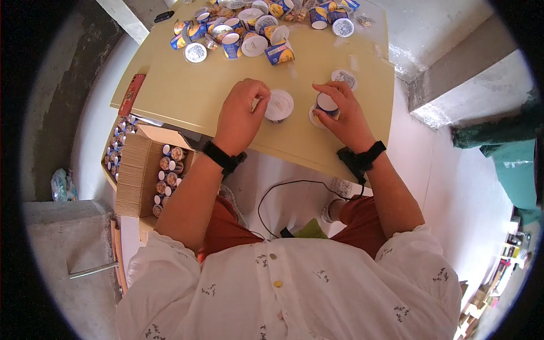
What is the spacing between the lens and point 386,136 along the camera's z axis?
0.397 meters

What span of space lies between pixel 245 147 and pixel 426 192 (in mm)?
1161

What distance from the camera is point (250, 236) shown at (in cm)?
42.8

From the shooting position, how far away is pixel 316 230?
514 millimetres

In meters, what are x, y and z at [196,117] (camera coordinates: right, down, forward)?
(-0.226, -0.133, 0.399)

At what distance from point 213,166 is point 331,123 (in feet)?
0.736

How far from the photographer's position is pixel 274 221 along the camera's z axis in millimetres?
808

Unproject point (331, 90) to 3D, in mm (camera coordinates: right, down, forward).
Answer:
(88, -144, 288)

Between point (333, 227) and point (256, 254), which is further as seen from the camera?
point (333, 227)

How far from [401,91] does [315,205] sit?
0.978 m

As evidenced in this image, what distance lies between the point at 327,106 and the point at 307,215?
61.1cm

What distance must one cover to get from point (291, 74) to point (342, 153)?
241 mm

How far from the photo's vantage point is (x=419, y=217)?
0.253 meters

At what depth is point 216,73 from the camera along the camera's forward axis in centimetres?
40.5

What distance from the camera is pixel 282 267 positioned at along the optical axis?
0.229 metres

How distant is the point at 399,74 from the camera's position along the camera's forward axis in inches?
34.43

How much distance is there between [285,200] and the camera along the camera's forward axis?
0.818 meters

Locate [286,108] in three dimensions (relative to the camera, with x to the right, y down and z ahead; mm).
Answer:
(5, -123, 341)

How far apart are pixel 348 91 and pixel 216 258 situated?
15.23 inches
